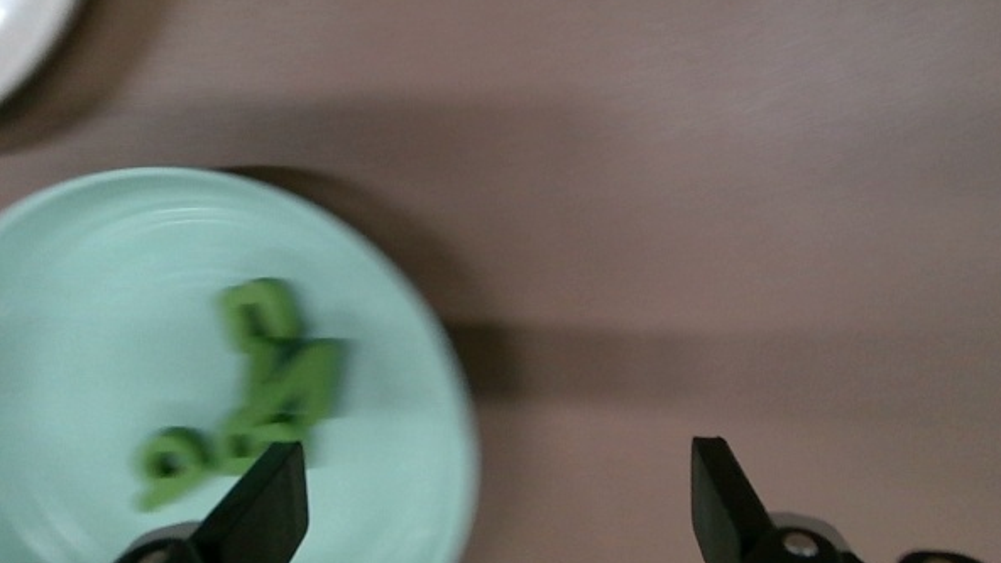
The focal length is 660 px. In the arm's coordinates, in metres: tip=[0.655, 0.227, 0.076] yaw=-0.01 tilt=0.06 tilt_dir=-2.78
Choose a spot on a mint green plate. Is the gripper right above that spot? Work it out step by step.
Mint green plate: pixel (117, 259)
Going straight down, the gripper lands at: (523, 342)
Error right in the image ~ -0.145 m
Error up in the image ~ 0.034 m
Image right, in the arm's axes = (cos(yaw), sin(yaw)) = (cos(-0.01), sin(-0.01)) = (1.000, -0.010)
Image up, in the arm's axes = (-sin(yaw), cos(yaw)) = (0.010, 1.000)
Move = error right * image right + error up * image up = -0.145 * (1.000, -0.010) + 0.034 * (0.010, 1.000) = (-0.145, 0.035) m
Target = tip + move = (0.655, 0.227) + (-0.145, 0.035) = (0.510, 0.262) m
Length of the move = sqrt((-0.145)**2 + 0.035**2) = 0.149 m
Lined up (within 0.02 m)? 0.149 >= 0.02, so no
